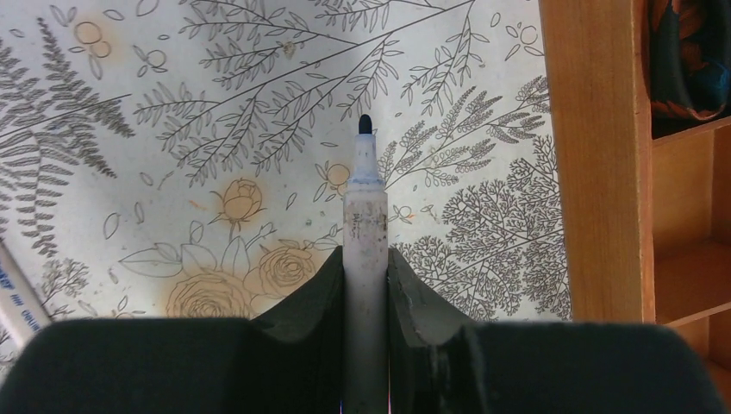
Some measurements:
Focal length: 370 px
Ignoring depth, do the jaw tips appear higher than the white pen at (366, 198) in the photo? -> No.
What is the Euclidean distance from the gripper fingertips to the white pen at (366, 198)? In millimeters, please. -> My estimate: 38 mm.
